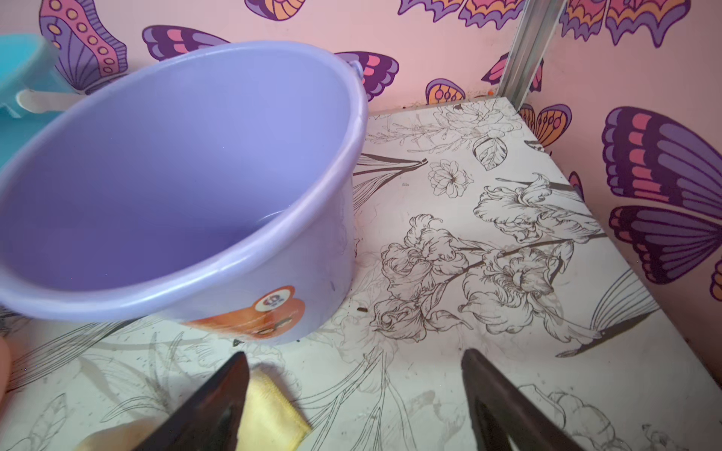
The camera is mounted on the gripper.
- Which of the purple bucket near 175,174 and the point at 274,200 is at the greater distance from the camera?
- The point at 274,200 sits farther back.
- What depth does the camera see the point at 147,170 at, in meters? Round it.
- Depth: 0.21 m.
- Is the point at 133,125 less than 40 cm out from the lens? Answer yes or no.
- Yes.
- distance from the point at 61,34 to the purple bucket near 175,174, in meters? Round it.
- It comes to 0.35 m.
